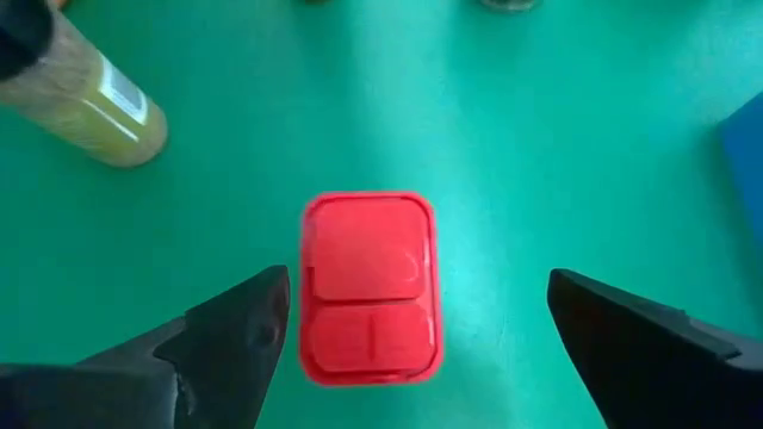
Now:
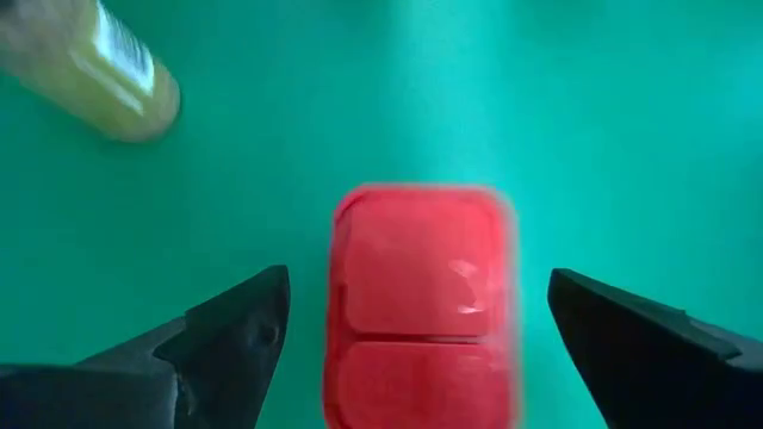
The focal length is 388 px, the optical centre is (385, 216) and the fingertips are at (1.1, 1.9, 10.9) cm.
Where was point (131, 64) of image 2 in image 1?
[129, 105]
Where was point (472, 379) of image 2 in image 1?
[409, 329]
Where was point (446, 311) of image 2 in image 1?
[390, 281]
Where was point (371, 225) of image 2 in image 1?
[332, 221]
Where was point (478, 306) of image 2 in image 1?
[413, 277]
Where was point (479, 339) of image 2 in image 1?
[414, 300]
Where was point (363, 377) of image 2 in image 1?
[329, 333]
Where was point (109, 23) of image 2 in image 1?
[110, 71]
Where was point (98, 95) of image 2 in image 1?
[99, 131]
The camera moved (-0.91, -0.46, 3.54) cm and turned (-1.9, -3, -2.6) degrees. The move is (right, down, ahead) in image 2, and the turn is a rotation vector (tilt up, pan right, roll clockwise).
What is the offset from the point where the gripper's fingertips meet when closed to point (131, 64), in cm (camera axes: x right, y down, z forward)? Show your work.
In image 1: (129, 105)
Lens distortion: small
Without the rotation = (129, 105) rotated by (1.9, 3, 2.6) degrees = (160, 84)
Shift in x = 160 − 131 = 29 px
Pixels from centre = 160 − 385 = -225 px
Depth = (focal length × move right − pixels from centre × move ahead) ÷ shift = (388 × (-0.91) − (-225) × 3.54) ÷ 29 = (-353.08 − (-796.5)) ÷ 29 = 443.42 ÷ 29 = 15.3 cm
Right of the camera ≈ -10.2 cm
Down from the camera ≈ -6.1 cm
From the fingertips = (right, down, depth) − fingertips = (-10.2, -6.1, 15.3) − (1.1, 1.9, 10.9) = (-11.3, -8.0, 4.4) cm
Is that point where the fingertips would close? no
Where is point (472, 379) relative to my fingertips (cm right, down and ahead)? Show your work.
In image 1: (409, 329)
Lens distortion: small
Without the rotation = (409, 329) rotated by (1.9, 3, 2.6) degrees = (424, 317)
Shift in y = 317 − 379 = -62 px
Pixels from centre = 317 − 216 = 101 px
Depth = (focal length × move down − pixels from centre × move ahead) ÷ shift = (388 × (-0.46) − 101 × 3.54) ÷ (-62) = (-178.48 − 357.54) ÷ (-62) = -536.02 ÷ (-62) = 8.6 cm
Right of the camera = (x − centre x) × depth ÷ focal length = (472 − 385) × 8.6 ÷ 388 = 1.9 cm
Down from the camera = (y − centre y) × depth ÷ focal length = (379 − 216) × 8.6 ÷ 388 = 3.6 cm
From the fingertips = (right, down, depth) − fingertips = (1.9, 3.6, 8.6) − (1.1, 1.9, 10.9) = (0.8, 1.7, -2.3) cm
Is that point where the fingertips would close? maybe
